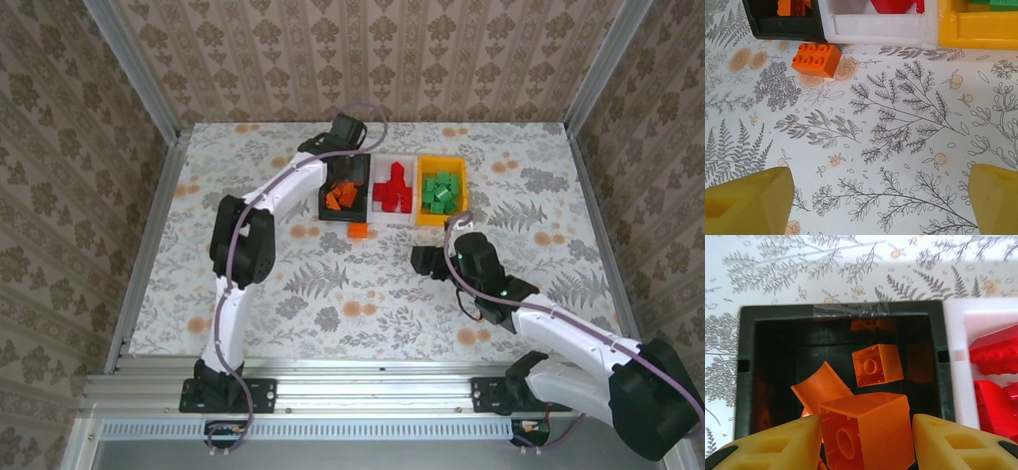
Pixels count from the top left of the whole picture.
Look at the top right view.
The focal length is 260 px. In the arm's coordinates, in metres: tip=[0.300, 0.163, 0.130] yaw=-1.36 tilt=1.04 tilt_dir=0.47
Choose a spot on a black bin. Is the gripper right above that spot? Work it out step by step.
Black bin: pixel (785, 28)
Going straight down, the gripper lands at: (944, 204)
Gap right in the image ~ -0.145 m
Gap up in the image ~ 0.187 m
Image right, in the arm's axes = (cos(yaw), sin(yaw)) = (cos(-1.36), sin(-1.36)) = (0.209, -0.978)
Image up, in the arm's axes = (-sin(yaw), cos(yaw)) = (0.978, 0.209)
Move = gap right * image right + gap up * image up = -0.145 * (0.209, -0.978) + 0.187 * (0.978, 0.209) = (0.153, 0.181) m
Goal = tip + move = (0.300, 0.163) + (0.153, 0.181) = (0.453, 0.344) m
Distance to move = sqrt(0.153**2 + 0.181**2) = 0.237 m
Lined up (within 0.02 m)? 0.237 >= 0.02, so no
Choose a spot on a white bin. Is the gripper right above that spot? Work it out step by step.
White bin: pixel (876, 28)
Going straight down, the gripper lands at: (944, 204)
Gap right in the image ~ -0.031 m
Gap up in the image ~ 0.145 m
Image right, in the arm's axes = (cos(yaw), sin(yaw)) = (cos(-1.36), sin(-1.36)) = (0.209, -0.978)
Image up, in the arm's axes = (-sin(yaw), cos(yaw)) = (0.978, 0.209)
Move = gap right * image right + gap up * image up = -0.031 * (0.209, -0.978) + 0.145 * (0.978, 0.209) = (0.135, 0.061) m
Goal = tip + move = (0.300, 0.163) + (0.135, 0.061) = (0.435, 0.224) m
Distance to move = sqrt(0.135**2 + 0.061**2) = 0.148 m
Lined up (within 0.02 m)? 0.148 >= 0.02, so no
